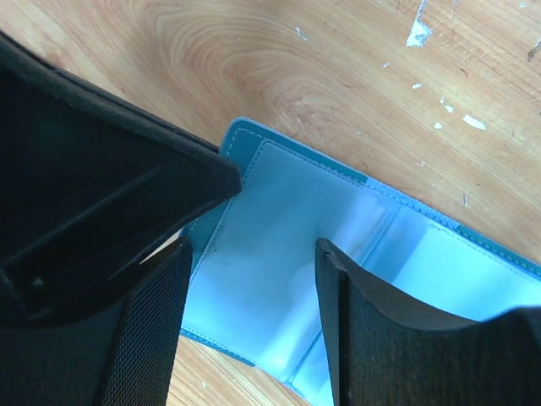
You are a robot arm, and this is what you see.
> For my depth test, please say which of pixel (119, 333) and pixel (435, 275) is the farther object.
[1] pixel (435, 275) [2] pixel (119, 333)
1
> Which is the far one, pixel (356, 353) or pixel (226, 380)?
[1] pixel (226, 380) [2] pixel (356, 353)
1
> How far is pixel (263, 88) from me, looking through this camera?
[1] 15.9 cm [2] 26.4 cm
1
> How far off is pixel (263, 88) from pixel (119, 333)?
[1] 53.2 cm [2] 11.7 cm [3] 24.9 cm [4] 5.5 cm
2
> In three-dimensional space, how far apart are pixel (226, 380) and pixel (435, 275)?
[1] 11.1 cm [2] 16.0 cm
1
